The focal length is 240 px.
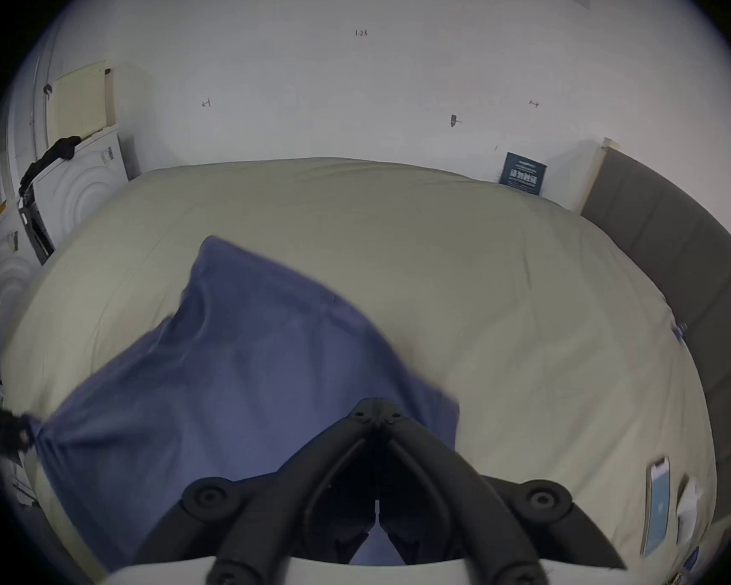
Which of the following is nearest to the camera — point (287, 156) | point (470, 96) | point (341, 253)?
point (341, 253)

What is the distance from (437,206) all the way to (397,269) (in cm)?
24.0

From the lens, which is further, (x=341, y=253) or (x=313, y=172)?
(x=313, y=172)

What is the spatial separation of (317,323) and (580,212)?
102.7 cm

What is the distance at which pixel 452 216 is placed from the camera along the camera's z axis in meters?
0.44

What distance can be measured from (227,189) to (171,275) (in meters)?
0.33

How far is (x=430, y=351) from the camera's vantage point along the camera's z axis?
9.14 inches

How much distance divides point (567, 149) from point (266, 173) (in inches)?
40.93

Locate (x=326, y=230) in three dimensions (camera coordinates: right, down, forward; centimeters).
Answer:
(-6.4, -9.9, 37.7)

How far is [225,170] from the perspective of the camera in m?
0.65

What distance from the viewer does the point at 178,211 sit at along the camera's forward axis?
1.439 ft

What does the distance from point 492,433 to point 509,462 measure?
3.3 cm

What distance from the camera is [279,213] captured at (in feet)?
1.36

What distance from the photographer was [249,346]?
216mm

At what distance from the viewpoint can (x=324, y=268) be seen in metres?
0.31

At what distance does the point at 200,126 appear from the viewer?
2.330ft

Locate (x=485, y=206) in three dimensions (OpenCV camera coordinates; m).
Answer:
(0.282, -0.206, 0.501)

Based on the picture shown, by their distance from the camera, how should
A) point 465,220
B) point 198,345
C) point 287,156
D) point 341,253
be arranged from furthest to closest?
point 287,156
point 465,220
point 341,253
point 198,345

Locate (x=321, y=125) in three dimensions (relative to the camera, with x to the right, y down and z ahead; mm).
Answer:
(-164, -584, 705)

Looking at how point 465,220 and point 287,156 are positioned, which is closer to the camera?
point 465,220

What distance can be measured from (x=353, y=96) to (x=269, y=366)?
2.731 feet

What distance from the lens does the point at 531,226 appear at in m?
0.45

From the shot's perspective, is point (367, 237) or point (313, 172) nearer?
point (367, 237)
